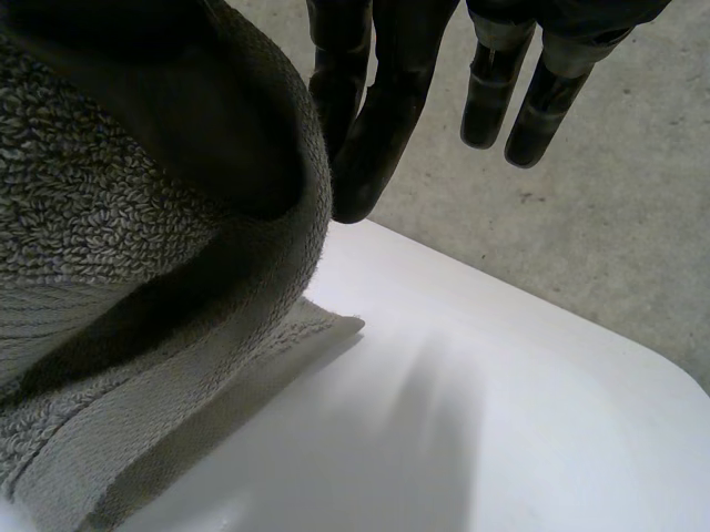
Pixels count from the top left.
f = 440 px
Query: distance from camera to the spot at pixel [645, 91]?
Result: 46.0 centimeters
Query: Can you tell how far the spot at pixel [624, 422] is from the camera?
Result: 30.8 centimeters
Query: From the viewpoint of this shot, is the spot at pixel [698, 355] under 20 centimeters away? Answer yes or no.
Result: No
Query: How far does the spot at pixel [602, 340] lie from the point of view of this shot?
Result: 47.1 centimeters
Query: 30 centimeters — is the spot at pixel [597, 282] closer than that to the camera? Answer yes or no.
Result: No
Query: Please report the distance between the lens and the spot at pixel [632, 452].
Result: 27.6 centimeters
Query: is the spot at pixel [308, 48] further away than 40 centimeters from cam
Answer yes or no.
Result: Yes
